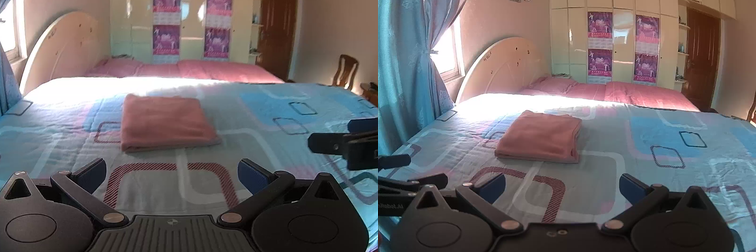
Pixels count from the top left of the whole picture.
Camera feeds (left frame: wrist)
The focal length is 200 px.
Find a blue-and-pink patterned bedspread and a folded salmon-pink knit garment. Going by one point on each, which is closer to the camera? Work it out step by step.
Blue-and-pink patterned bedspread: at (267, 114), depth ≈ 67.4 cm
Folded salmon-pink knit garment: at (167, 126), depth ≈ 58.3 cm
Comparison: 58.3 < 67.4
Answer: folded salmon-pink knit garment
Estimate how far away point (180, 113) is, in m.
0.654
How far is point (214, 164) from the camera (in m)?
0.440
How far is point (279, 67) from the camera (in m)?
3.600
